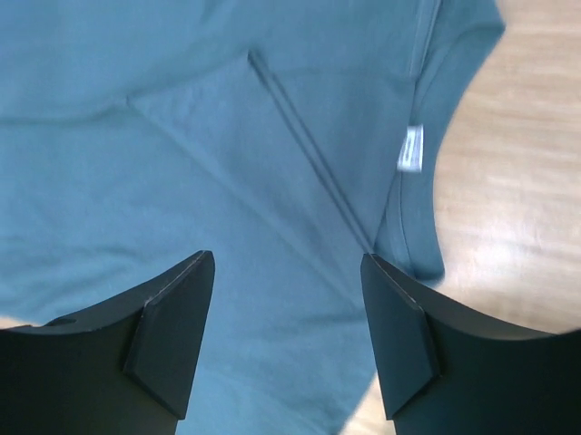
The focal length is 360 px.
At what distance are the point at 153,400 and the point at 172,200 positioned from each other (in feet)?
0.780

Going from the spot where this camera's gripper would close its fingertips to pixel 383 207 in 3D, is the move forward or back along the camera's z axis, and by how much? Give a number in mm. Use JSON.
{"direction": "forward", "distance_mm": 99}

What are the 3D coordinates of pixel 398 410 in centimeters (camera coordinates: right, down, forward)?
(3.0, 5.4, 9.8)

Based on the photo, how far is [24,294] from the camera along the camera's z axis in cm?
39.3

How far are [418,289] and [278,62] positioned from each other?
211 mm

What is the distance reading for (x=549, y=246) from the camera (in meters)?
0.220

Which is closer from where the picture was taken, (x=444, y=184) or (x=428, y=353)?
(x=428, y=353)

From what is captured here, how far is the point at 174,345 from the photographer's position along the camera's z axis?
102 mm

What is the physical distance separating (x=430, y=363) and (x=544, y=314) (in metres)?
0.203

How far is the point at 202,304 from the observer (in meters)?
0.133

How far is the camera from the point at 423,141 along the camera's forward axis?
0.765 ft

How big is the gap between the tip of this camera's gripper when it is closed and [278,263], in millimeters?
135

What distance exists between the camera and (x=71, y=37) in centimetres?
31.6

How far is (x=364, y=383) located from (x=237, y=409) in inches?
4.84

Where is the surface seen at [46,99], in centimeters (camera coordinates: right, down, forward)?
(-23.5, -11.3, 33.7)

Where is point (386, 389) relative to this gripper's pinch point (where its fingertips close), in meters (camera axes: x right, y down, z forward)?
(0.032, 0.036, -0.039)

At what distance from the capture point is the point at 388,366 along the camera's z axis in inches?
4.30

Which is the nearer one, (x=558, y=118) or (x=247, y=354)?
(x=558, y=118)

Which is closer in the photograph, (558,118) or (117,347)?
(117,347)

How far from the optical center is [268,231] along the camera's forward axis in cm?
28.1

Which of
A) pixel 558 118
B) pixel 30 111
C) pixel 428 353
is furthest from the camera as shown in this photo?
pixel 30 111

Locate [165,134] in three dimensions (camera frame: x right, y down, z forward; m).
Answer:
(-0.106, -0.070, 0.299)

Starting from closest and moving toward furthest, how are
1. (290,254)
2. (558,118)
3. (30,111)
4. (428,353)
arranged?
(428,353) < (558,118) < (290,254) < (30,111)

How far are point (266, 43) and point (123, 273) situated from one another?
0.798ft

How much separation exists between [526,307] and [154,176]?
299 mm

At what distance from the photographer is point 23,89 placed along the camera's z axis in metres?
0.346

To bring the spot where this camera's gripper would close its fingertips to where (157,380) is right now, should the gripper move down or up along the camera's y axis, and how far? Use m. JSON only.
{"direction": "down", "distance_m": 0.024}
